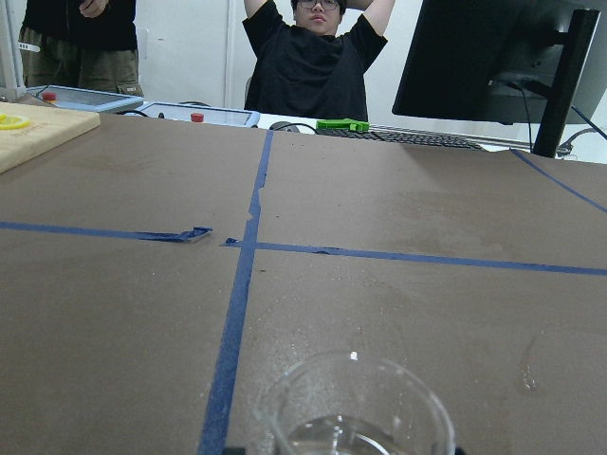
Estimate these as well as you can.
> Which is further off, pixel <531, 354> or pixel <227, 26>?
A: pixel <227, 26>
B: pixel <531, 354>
A
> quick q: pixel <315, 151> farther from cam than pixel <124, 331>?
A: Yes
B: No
A
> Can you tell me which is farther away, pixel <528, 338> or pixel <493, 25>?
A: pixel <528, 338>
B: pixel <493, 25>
B
